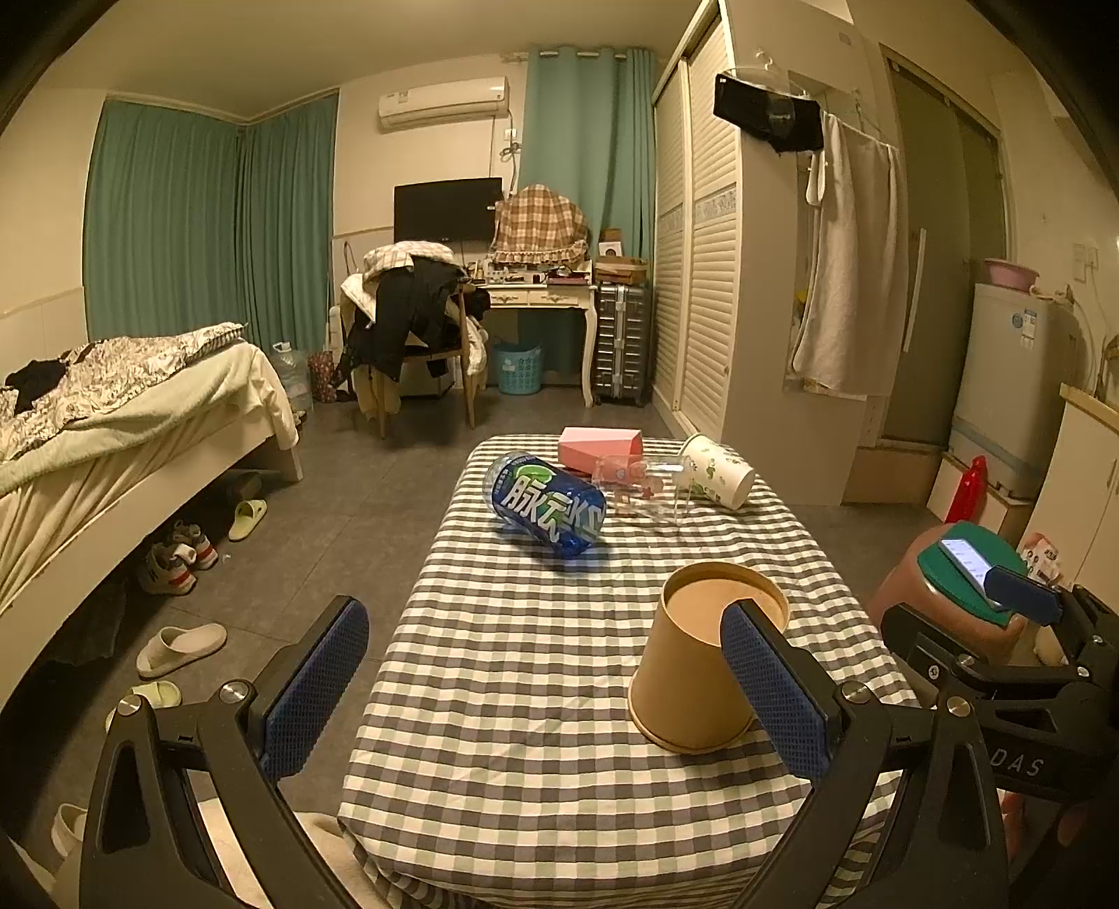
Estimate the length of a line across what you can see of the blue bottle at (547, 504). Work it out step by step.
Actual size ≈ 12.7 cm
Endpoints: (487, 469), (600, 535)
Size in the image = √((600 - 487)² + (535 - 469)²) = 131 px
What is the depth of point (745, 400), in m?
1.310
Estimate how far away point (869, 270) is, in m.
1.006
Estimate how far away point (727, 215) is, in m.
1.302
